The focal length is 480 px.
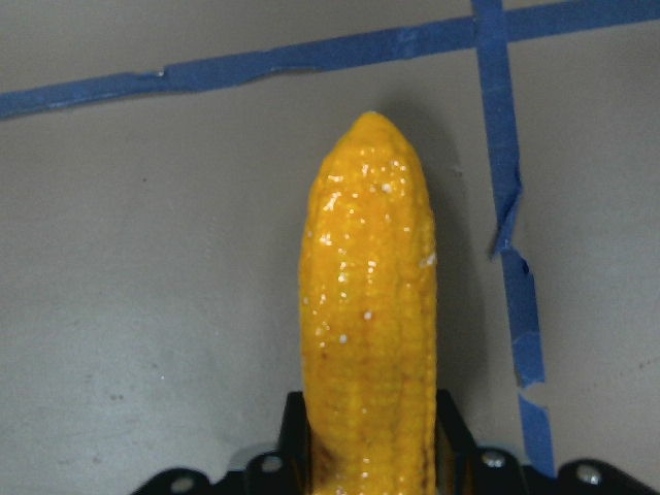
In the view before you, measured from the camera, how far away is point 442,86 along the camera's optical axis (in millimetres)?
157

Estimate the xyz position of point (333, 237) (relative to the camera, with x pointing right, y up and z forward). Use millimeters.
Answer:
(-1, 2, 132)

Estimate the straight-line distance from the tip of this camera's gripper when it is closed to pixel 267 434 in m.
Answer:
0.038

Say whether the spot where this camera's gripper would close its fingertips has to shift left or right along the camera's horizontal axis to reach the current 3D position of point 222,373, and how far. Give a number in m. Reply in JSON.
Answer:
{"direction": "left", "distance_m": 0.051}

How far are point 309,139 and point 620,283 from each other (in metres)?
0.117

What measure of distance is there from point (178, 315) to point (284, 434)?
61mm

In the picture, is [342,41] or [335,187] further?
[342,41]

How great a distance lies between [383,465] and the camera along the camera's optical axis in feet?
0.433

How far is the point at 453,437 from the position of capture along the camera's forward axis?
12.7cm

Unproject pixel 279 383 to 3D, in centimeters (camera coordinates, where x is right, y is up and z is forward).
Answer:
(-2.0, -4.9, 16.8)

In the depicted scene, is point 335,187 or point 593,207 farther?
point 593,207

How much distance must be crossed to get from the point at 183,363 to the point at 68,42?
11.4cm

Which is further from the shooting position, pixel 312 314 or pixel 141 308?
pixel 141 308

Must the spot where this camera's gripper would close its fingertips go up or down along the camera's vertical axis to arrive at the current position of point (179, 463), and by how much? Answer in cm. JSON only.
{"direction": "down", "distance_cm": 1.9}

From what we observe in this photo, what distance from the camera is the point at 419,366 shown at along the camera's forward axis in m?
0.132

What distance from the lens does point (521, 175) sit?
15.9cm

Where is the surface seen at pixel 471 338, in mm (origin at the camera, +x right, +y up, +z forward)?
(47, -33, 165)

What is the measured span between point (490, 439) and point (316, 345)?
0.081 metres

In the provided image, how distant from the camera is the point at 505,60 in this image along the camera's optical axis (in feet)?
0.510

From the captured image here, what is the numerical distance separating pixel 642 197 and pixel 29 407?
0.226 metres

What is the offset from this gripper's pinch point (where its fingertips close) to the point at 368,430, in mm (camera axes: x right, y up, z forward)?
(-2, 9, -28)

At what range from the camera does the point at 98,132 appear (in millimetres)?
159

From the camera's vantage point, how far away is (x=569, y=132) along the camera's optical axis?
15.8cm

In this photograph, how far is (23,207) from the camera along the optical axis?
162mm

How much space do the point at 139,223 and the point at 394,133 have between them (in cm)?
9.1
